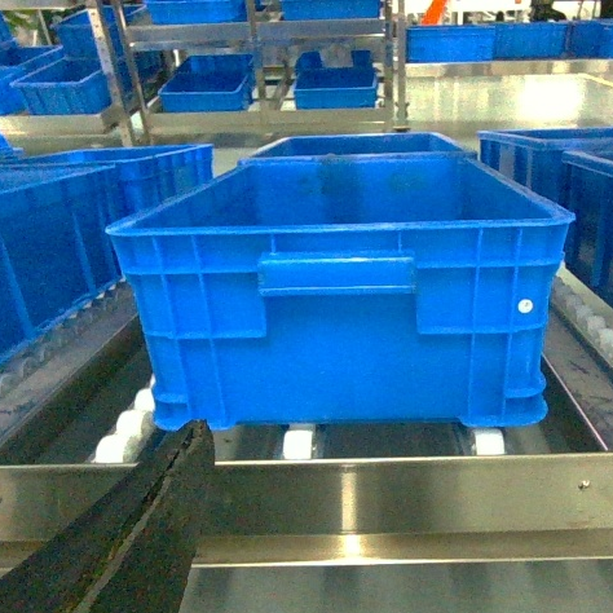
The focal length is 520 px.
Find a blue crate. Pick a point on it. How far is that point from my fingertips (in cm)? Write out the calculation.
Where the fingertips would meet: pixel (417, 434), depth ≈ 10.1 cm
Blue crate: pixel (354, 290), depth ≈ 33.7 cm
Forward = object depth − fingertip depth = 33.7 − 10.1 = 23.6 cm
Right of the fingertips ≈ -2.0 cm
Down from the fingertips ≈ -4.0 cm
Distance = √(forward² + right² + down²) = √(23.6² + (-2.0)² + (-4.0)²) = 24.0 cm
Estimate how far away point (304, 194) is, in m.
0.742
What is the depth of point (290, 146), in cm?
106.5
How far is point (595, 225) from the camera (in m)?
0.660
